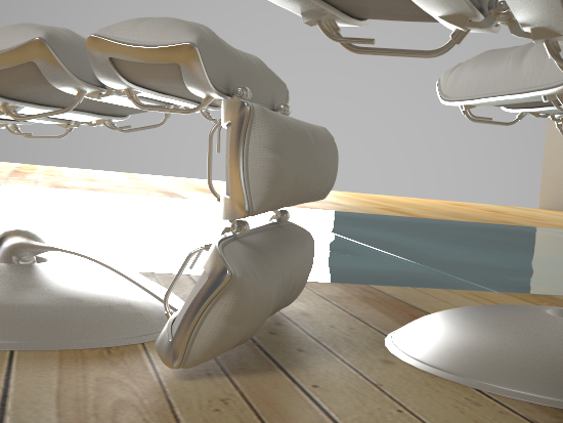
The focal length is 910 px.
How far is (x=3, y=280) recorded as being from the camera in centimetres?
116

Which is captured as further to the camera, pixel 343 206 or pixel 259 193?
pixel 343 206

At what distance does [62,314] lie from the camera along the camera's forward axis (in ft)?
3.64

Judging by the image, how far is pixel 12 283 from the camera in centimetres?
116

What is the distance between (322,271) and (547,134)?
6.00 metres

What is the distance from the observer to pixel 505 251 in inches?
117

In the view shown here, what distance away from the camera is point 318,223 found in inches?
135

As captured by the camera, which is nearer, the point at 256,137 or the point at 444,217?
the point at 256,137

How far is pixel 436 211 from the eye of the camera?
532 centimetres

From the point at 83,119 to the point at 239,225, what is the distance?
1.30 feet

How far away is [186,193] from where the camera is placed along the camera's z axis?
15.5 feet

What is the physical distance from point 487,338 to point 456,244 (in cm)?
197

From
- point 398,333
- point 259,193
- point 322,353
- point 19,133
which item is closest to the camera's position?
point 259,193

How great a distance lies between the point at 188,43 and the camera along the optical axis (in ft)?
3.09

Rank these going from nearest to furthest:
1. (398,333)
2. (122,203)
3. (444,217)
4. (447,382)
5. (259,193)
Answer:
(259,193) → (447,382) → (398,333) → (122,203) → (444,217)

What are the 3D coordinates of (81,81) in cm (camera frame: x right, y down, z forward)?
(-23, -15, 104)

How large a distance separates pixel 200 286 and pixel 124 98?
0.33 meters

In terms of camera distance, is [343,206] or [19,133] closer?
[19,133]

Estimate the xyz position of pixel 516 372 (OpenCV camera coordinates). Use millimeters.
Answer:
(273, 186, 1057)

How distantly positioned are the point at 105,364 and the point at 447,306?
32.1 inches

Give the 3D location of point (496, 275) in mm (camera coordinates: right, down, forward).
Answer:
(537, 158, 2258)

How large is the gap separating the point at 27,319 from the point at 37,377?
0.16 m

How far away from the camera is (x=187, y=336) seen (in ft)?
3.14
